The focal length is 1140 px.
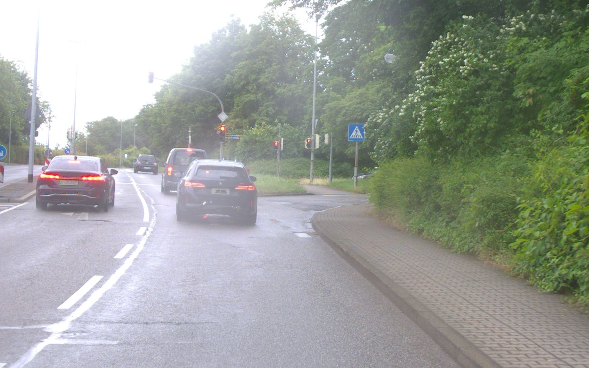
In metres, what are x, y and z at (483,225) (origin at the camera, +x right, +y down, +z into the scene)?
(2.77, 0.60, 16.77)

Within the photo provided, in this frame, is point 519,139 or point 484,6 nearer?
point 519,139

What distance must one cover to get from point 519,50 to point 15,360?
13.4 m

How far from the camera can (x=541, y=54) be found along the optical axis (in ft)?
65.8

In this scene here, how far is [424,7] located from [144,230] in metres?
8.40

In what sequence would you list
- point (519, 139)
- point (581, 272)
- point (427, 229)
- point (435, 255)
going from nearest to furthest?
point (581, 272), point (435, 255), point (519, 139), point (427, 229)

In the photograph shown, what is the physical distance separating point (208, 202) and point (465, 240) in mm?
9439

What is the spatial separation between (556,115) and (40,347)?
12.1m

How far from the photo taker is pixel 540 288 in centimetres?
1272

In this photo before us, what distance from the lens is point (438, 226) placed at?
21.7 m

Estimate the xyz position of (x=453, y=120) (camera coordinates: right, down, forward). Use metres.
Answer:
(2.98, -1.17, 21.30)

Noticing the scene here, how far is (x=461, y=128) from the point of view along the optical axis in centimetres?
2089

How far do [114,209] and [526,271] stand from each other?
17238 millimetres

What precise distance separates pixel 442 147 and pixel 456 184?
302 cm

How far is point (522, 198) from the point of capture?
16230 mm

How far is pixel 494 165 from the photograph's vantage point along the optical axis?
64.3ft

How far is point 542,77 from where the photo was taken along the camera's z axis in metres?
19.8

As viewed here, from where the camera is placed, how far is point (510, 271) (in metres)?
14.6

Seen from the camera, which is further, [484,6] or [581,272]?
[484,6]

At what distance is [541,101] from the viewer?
2053 centimetres

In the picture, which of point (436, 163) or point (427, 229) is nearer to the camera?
point (427, 229)

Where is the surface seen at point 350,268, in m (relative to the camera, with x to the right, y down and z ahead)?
(0.80, 1.20, 16.23)

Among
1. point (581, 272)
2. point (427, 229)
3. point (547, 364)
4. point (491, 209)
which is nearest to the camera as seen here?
point (547, 364)
